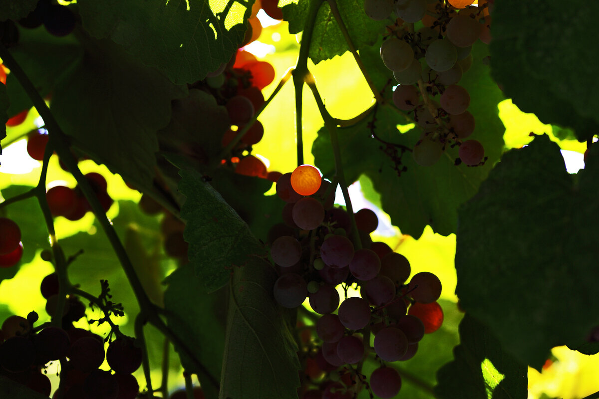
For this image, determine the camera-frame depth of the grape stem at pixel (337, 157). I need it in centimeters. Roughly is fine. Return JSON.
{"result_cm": 36}

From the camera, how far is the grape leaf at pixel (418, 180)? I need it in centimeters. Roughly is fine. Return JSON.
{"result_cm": 42}

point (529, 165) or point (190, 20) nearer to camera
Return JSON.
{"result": "point (529, 165)"}

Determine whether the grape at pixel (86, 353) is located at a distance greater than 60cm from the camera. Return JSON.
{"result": false}

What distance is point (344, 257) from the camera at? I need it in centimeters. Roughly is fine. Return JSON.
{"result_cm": 33}

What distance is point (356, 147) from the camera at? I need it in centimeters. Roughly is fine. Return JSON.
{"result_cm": 42}

